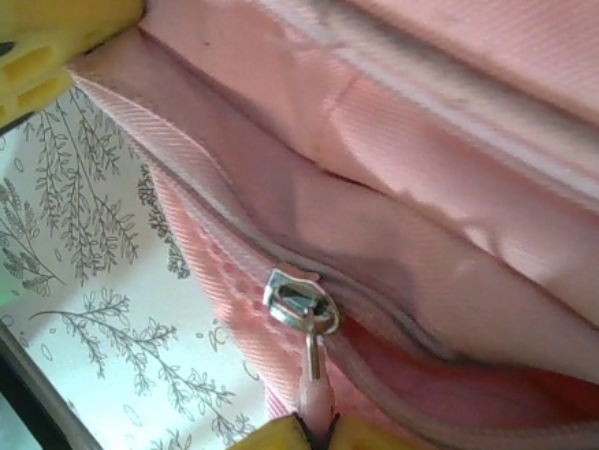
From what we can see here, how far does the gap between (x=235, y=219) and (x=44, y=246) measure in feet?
0.517

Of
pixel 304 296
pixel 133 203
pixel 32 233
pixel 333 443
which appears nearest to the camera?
pixel 333 443

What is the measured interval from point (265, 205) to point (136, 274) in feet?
0.370

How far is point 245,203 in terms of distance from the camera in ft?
0.373

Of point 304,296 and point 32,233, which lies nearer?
point 304,296

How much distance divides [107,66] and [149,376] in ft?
0.429

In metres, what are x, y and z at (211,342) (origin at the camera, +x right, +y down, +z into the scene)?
(-0.031, 0.042, 0.190)

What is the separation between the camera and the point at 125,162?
21.0 centimetres

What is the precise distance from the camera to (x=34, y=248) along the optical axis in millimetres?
239

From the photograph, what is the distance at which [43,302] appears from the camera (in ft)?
0.778

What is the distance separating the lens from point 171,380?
20.0cm

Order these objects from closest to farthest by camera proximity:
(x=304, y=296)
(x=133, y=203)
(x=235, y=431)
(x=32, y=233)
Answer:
(x=304, y=296) → (x=235, y=431) → (x=133, y=203) → (x=32, y=233)

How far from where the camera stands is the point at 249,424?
0.182 metres

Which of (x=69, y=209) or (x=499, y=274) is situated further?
(x=69, y=209)

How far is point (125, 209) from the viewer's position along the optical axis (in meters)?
0.210

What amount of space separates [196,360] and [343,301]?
10.8 centimetres

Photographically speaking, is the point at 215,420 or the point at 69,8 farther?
the point at 215,420

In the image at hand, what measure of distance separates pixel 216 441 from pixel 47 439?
3.59 inches

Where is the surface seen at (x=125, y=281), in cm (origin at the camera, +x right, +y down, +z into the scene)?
(-6.9, 2.2, 21.1)

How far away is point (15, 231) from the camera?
0.245 meters

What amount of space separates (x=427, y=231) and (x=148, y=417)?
156 millimetres

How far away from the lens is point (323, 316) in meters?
0.100

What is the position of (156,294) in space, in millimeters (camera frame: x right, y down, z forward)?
(-54, 27, 203)
